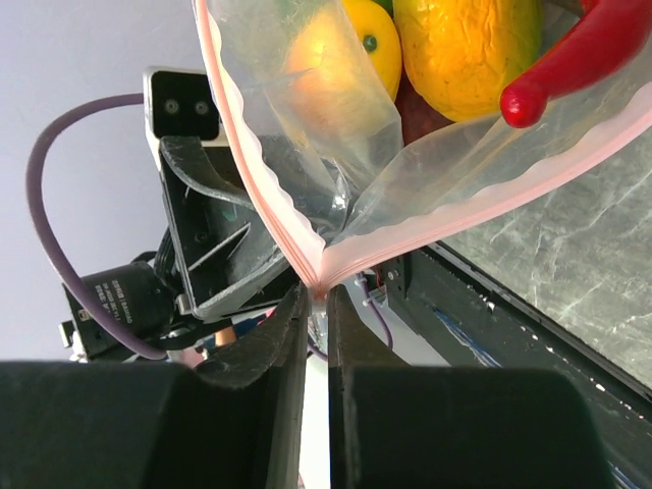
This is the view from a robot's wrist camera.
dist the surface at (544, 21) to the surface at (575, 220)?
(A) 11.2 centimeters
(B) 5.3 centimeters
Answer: A
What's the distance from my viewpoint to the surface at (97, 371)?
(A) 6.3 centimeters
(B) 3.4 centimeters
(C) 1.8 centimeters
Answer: B
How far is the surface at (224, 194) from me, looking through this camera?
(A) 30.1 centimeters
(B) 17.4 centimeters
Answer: B
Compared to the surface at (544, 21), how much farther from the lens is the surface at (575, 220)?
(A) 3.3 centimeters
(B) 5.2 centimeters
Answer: A
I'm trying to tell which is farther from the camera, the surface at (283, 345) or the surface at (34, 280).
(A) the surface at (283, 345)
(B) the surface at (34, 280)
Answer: B
